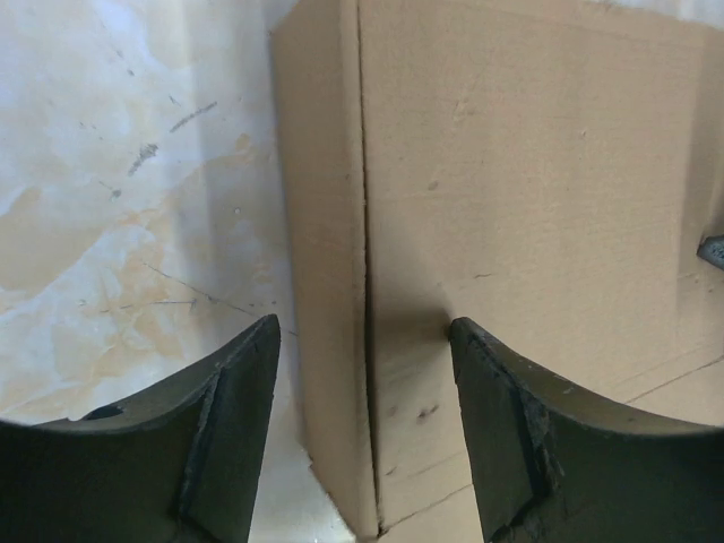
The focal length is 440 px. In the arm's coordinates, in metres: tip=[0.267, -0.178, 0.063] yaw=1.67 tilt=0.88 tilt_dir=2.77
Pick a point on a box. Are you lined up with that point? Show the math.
Box: pixel (503, 164)
Spot straight below the gripper: (370, 329)
Offset right in the image ~ 0.046 m
Offset up in the image ~ 0.056 m
Image right, in the arm's axes = (cos(yaw), sin(yaw)) = (cos(1.67), sin(1.67)) = (-0.099, 0.995)
Image up, in the arm's axes = (-sin(yaw), cos(yaw)) = (-0.995, -0.099)
Move = offset right * image right + offset up * image up = 0.046 * (-0.099, 0.995) + 0.056 * (-0.995, -0.099) = (-0.060, 0.040) m
New position = tip + move = (0.267, -0.178) + (-0.060, 0.040) = (0.207, -0.138) m
Length of the move = sqrt((-0.060)**2 + 0.040**2) = 0.072 m
Lined up (within 0.02 m)? 0.072 >= 0.02, so no
